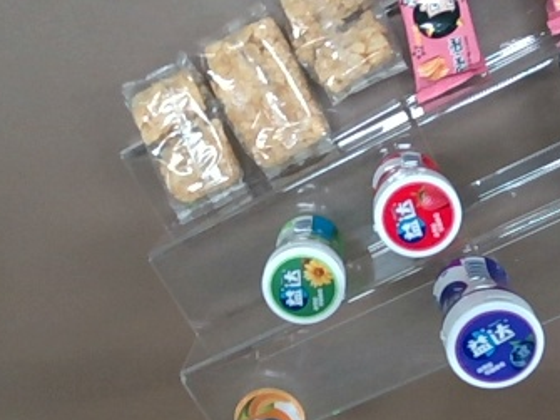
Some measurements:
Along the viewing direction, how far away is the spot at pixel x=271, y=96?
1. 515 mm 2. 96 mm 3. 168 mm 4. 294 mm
1. 515 mm
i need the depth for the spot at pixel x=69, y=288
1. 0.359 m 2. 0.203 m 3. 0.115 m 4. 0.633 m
4. 0.633 m
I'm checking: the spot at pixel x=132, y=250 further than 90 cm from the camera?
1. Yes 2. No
2. No
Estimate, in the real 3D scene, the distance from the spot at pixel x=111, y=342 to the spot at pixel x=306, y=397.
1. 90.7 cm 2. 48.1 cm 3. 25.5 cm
3. 25.5 cm
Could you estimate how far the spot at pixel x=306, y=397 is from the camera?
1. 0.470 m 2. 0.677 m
1. 0.470 m
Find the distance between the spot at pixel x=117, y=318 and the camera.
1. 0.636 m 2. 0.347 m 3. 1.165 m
1. 0.636 m
